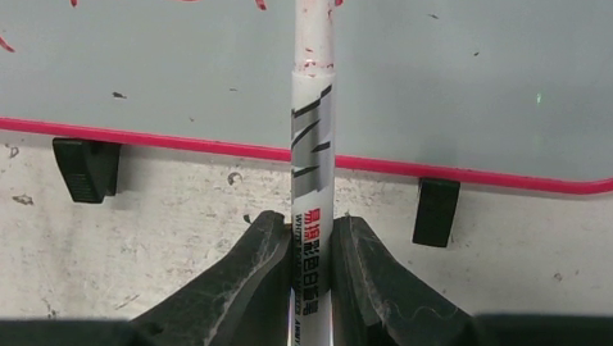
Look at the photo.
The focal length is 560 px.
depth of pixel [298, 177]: 13 cm
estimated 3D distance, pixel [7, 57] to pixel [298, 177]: 13 cm
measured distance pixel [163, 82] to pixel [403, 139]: 8 cm
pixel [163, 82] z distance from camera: 19 cm
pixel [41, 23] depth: 18 cm
